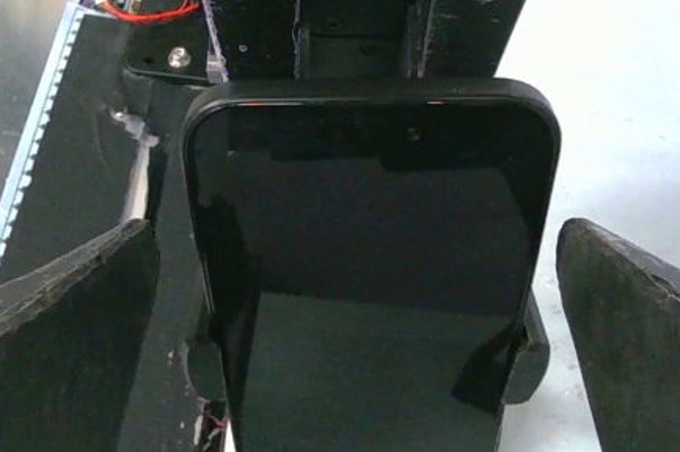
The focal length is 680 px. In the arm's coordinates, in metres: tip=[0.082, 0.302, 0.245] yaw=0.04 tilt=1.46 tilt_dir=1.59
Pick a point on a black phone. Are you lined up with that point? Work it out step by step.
Black phone: pixel (369, 294)
Where the gripper would land if lowered vertically: (354, 232)
Error right in the image ≈ 0.003 m
Error up in the image ≈ -0.013 m
Image right, in the arm's axes = (cos(yaw), sin(yaw)) = (cos(0.04), sin(0.04)) = (0.999, 0.040)
Image up, in the arm's axes = (-sin(yaw), cos(yaw)) = (-0.040, 0.999)
Move = error right × image right + error up × image up = 0.003 × (0.999, 0.040) + (-0.013) × (-0.040, 0.999) = (0.004, -0.013) m
Goal = tip + move = (0.082, 0.302) + (0.004, -0.013) = (0.086, 0.289) m
Distance to move = √(0.004² + (-0.013)²) = 0.014 m
Lined up (within 0.02 m)? 0.014 < 0.02, so yes
